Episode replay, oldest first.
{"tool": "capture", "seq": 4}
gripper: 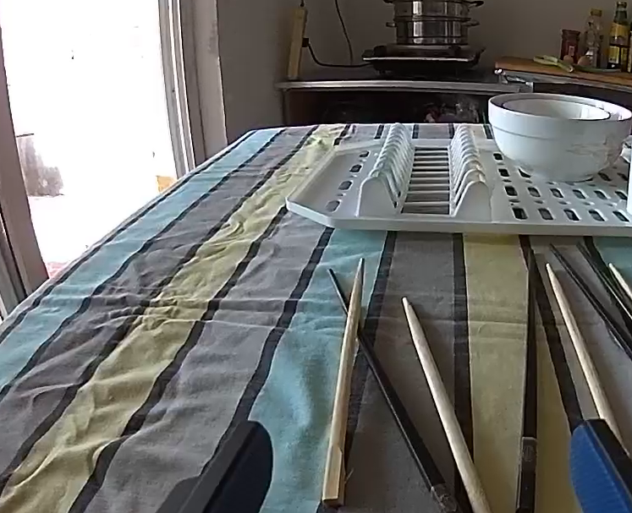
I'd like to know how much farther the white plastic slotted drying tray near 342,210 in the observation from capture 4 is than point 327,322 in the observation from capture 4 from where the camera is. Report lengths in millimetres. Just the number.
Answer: 137
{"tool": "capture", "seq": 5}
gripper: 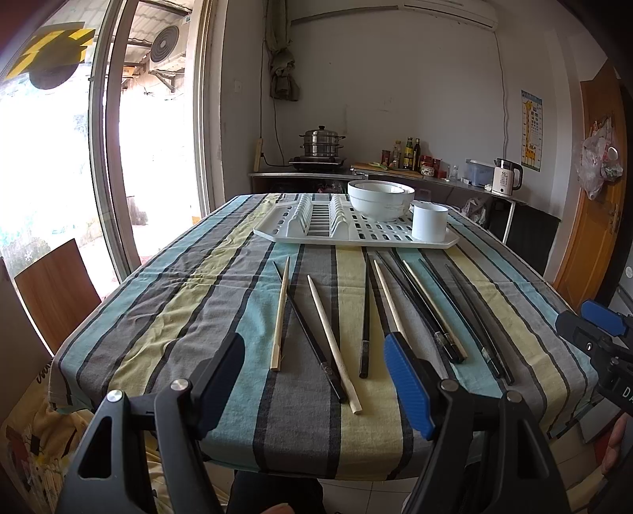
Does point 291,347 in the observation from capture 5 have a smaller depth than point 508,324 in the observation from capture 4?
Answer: yes
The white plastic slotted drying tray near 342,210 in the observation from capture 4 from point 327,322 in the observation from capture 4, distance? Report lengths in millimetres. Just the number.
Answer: 158
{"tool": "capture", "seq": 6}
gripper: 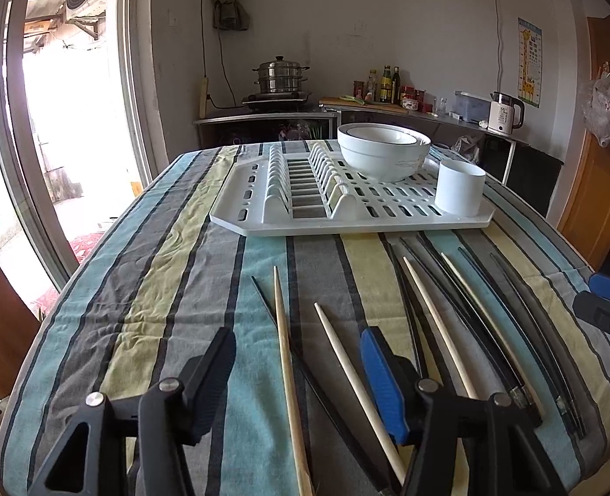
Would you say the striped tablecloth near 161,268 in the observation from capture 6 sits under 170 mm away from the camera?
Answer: no
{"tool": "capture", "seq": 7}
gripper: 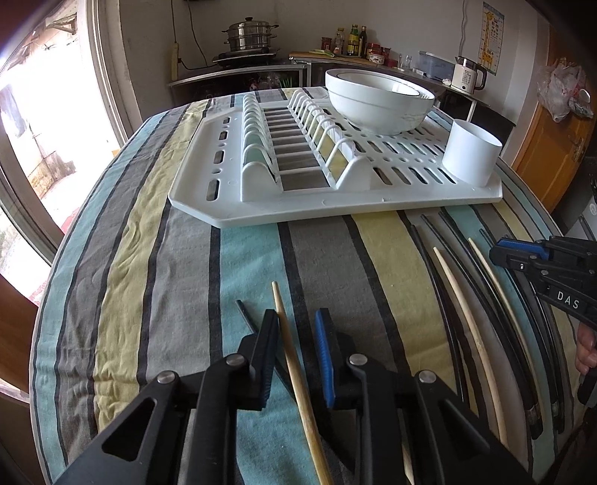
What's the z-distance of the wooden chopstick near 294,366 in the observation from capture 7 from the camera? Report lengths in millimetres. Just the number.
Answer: 110
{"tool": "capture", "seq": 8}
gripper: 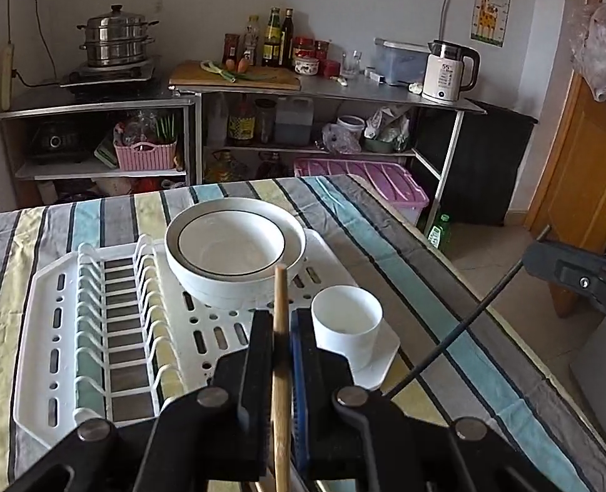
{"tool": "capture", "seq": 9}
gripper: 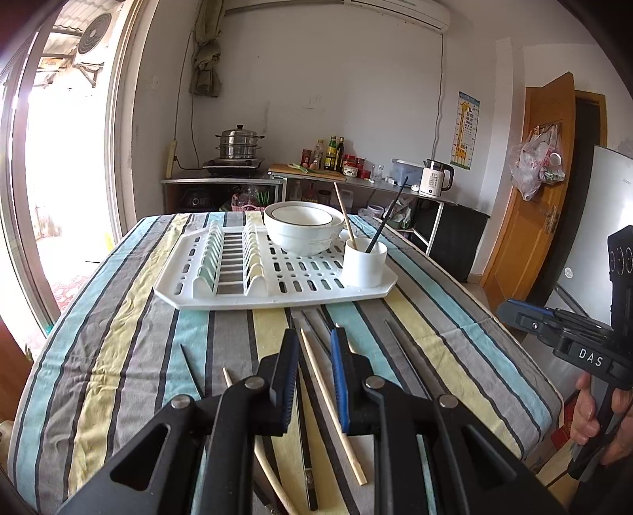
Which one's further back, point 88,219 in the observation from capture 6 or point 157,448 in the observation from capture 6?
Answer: point 88,219 in the observation from capture 6
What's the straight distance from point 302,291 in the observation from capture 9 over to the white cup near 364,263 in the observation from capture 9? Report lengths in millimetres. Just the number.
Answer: 102
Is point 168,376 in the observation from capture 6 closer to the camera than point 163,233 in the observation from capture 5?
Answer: yes
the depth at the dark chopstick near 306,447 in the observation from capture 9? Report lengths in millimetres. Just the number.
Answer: 169
